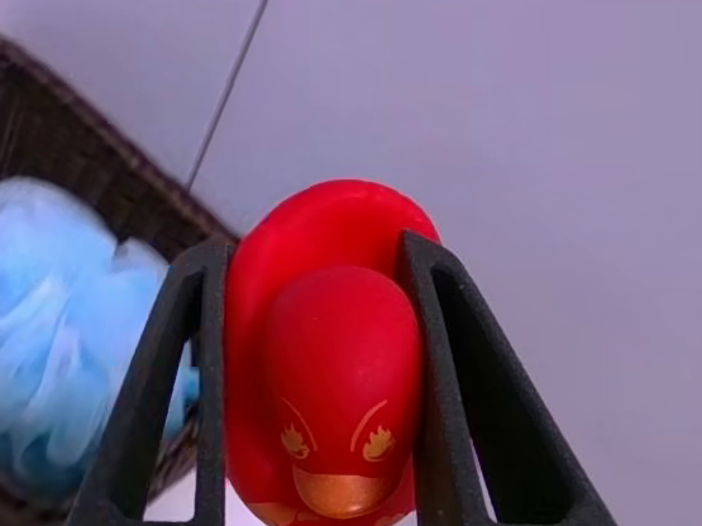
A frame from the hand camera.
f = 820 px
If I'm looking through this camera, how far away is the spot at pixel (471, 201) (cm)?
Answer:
about 35.1 centimeters
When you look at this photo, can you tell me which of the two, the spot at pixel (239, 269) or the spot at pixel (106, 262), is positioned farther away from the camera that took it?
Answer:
the spot at pixel (106, 262)
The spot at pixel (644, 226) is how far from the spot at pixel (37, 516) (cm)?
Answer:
about 24.2 centimeters
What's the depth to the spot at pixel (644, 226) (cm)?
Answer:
about 31.7 centimeters
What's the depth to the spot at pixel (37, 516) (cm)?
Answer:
about 27.3 centimeters
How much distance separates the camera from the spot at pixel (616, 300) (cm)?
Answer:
about 33.1 centimeters
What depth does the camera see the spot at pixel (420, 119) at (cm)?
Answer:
about 35.1 centimeters
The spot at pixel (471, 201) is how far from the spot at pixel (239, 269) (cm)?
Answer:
about 25.4 centimeters
